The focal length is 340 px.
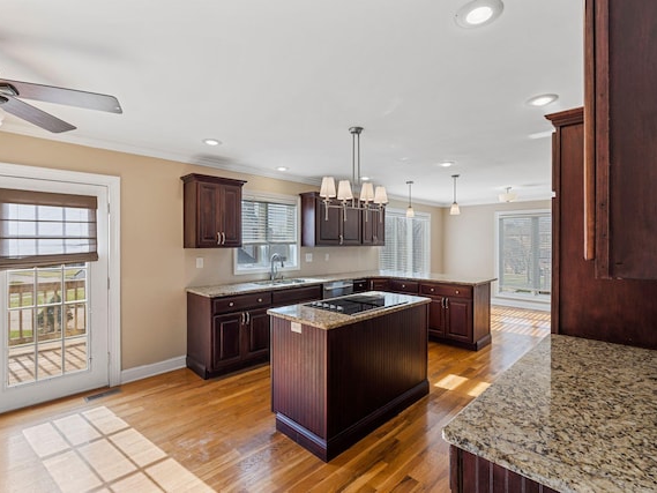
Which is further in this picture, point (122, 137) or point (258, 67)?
point (122, 137)

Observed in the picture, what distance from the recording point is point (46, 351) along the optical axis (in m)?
3.14

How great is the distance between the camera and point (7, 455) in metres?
2.32

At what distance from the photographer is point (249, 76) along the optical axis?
2122 mm

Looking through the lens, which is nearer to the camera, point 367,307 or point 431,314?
point 367,307

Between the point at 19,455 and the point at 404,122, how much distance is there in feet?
12.2

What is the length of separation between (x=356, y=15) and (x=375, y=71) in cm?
52

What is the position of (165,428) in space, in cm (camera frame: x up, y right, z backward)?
(-142, -127, -266)

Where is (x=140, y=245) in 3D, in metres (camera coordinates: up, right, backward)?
(0.01, -2.00, -3.64)

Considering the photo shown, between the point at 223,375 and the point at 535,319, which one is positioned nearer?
the point at 223,375

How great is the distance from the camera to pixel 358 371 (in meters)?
2.55

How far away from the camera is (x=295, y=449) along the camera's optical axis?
94.8 inches

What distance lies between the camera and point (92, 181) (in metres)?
3.32

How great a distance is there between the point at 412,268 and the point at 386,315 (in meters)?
5.29

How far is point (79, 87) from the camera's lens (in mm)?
2241

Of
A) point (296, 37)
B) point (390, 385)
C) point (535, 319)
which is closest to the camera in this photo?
point (296, 37)

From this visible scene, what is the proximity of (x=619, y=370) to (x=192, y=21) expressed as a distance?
2319mm

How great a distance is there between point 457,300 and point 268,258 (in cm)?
268

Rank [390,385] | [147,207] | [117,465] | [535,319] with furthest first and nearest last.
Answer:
[535,319]
[147,207]
[390,385]
[117,465]

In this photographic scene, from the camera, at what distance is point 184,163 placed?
3.99m

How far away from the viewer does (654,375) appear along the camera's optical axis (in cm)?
123

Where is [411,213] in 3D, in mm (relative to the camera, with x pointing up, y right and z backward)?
(571, 1423, -5865)

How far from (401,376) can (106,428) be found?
2382 millimetres
